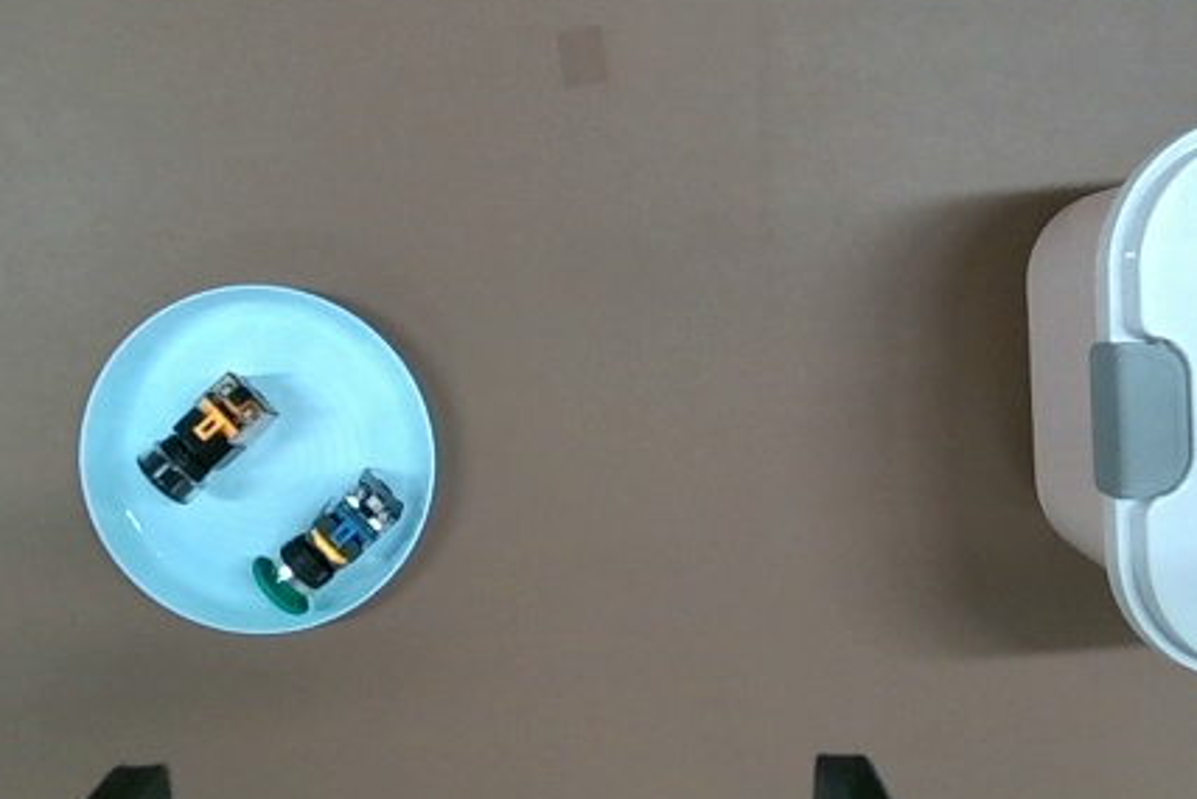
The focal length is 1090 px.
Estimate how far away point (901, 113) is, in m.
0.58
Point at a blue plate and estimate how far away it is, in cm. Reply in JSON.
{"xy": [346, 396], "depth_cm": 59.0}
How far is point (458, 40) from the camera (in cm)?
57.6
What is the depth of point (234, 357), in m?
0.59
